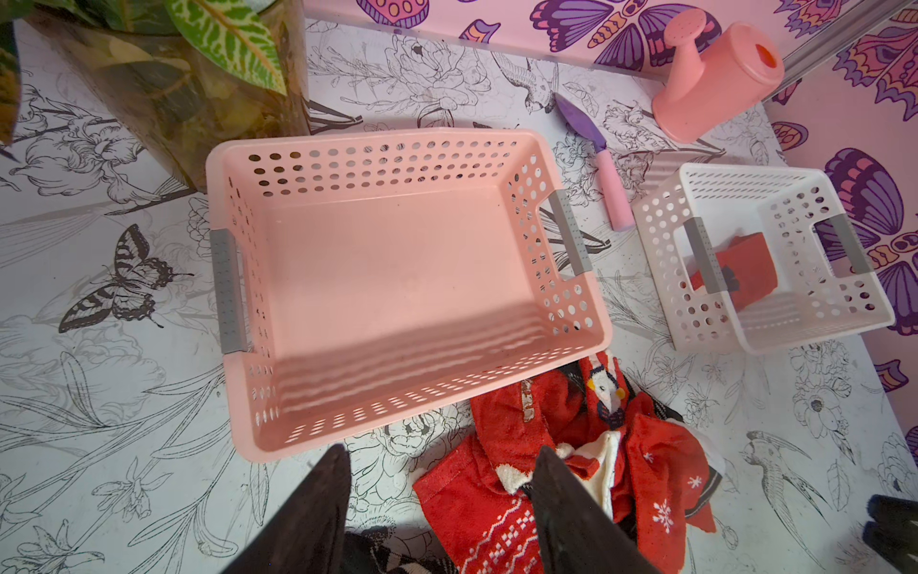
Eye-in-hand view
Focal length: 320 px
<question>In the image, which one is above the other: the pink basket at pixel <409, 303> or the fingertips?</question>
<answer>the pink basket at pixel <409, 303></answer>
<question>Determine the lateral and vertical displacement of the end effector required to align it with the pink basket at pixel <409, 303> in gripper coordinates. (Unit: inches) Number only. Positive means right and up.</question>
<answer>-1.3, -3.0</answer>
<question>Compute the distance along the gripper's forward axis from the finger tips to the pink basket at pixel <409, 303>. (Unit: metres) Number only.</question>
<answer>0.214</answer>
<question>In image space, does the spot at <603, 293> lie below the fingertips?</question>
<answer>no</answer>
